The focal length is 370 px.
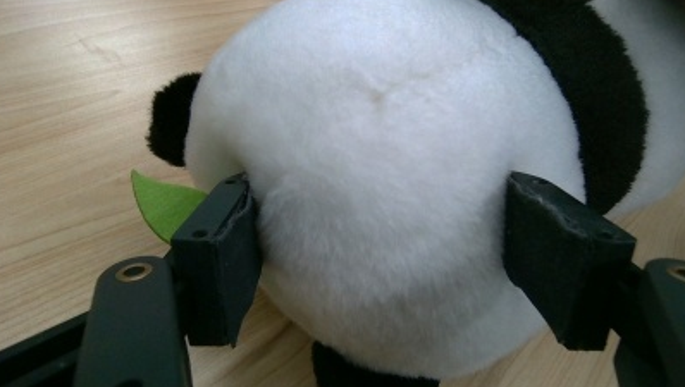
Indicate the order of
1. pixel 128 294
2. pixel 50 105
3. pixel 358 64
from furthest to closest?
1. pixel 50 105
2. pixel 358 64
3. pixel 128 294

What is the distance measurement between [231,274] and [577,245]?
2.59 inches

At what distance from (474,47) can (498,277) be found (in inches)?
2.64

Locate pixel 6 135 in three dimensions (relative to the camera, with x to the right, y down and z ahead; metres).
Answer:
(-0.154, -0.027, 0.169)

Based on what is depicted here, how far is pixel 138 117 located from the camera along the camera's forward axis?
0.194 metres

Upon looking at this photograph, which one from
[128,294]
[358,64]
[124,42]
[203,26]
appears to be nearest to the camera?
[128,294]

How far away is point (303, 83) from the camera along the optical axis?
0.091 m

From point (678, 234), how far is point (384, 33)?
0.268 meters

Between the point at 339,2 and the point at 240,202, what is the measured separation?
59 mm

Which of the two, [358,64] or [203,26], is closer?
[358,64]

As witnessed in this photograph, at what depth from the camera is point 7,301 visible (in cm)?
13.2

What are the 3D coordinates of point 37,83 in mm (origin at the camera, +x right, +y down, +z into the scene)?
(-157, -57, 191)

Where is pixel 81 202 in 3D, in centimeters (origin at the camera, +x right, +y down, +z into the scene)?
(-11.2, 0.4, 16.0)

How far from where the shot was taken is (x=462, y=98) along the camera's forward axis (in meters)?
0.105

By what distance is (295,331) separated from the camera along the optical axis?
0.494 ft

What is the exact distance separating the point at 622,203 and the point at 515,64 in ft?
0.229

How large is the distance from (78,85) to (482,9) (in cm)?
20.1

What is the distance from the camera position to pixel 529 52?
0.117 m

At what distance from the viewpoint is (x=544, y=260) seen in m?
0.076

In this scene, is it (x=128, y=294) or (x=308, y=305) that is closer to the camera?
(x=128, y=294)

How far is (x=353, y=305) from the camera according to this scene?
87 mm

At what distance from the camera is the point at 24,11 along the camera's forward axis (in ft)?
0.718

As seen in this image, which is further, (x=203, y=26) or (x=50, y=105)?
(x=203, y=26)
